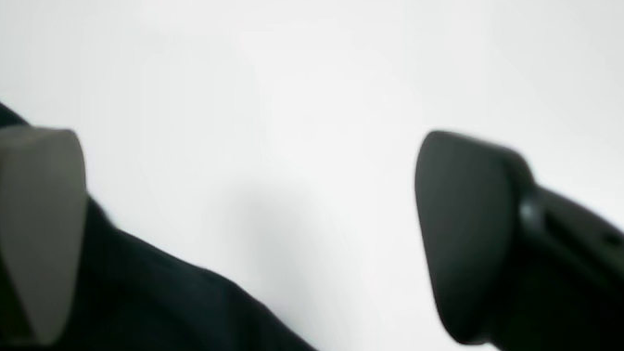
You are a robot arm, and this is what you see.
<question>what depth is the point at column 314, row 261 at</question>
<answer>Approximately 0.219 metres.</answer>
<question>The point at column 301, row 25 — depth?</question>
<answer>Approximately 0.239 metres.</answer>
<question>From the camera, how far is the point at column 215, row 103?</question>
<answer>Approximately 0.234 metres.</answer>
<question>Distance between the point at column 217, row 228 and the point at column 314, row 261 please</question>
<answer>Approximately 0.046 metres.</answer>
<question>Estimate the distance between the camera and the point at column 217, row 228.</question>
<answer>Approximately 0.224 metres.</answer>
<question>What's the distance between the point at column 215, row 103 and the point at column 381, row 202?</question>
<answer>Approximately 0.088 metres.</answer>
